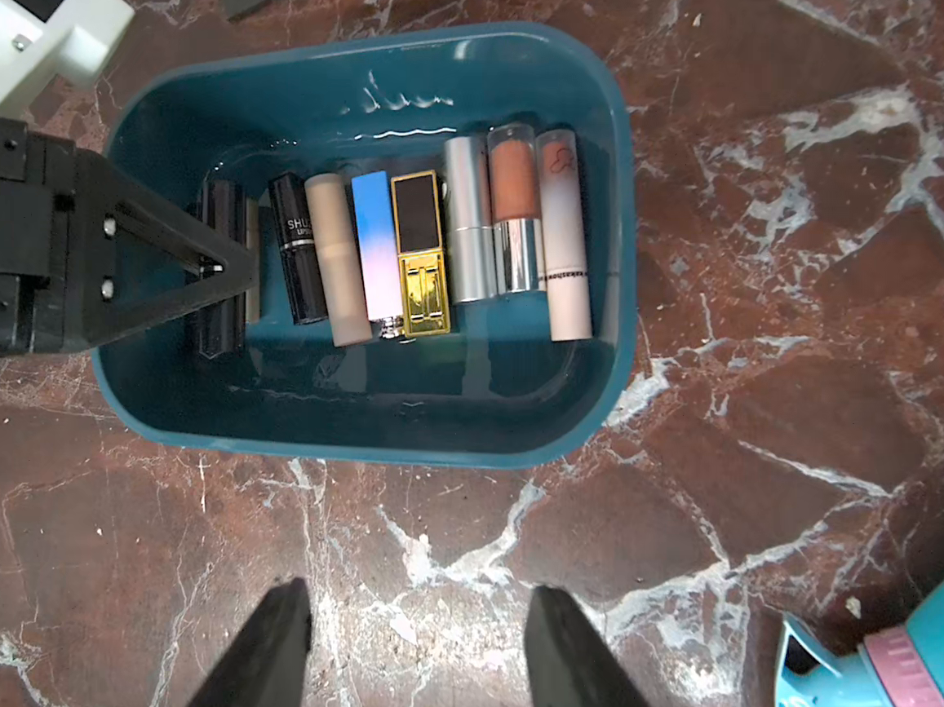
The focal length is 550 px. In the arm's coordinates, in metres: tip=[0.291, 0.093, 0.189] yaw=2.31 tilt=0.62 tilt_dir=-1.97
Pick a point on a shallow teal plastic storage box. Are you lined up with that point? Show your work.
Shallow teal plastic storage box: pixel (483, 396)
Spot straight below the gripper: (505, 470)
Offset right in the picture ≈ -0.019 m
Offset up in the picture ≈ 0.021 m
Picture right, in the arm's axes = (cos(yaw), sin(yaw)) = (cos(2.31), sin(2.31)) = (-0.674, 0.739)
Picture up, in the arm's axes = (-sin(yaw), cos(yaw)) = (-0.739, -0.674)
Move = offset right × picture right + offset up × picture up = -0.019 × (-0.674, 0.739) + 0.021 × (-0.739, -0.674) = (-0.003, -0.028) m
New position = tip + move = (0.291, 0.093) + (-0.003, -0.028) = (0.288, 0.065) m
Distance to move = √((-0.003)² + (-0.028)²) = 0.028 m
Lined up (within 0.02 m)? 0.028 ≥ 0.02, so no
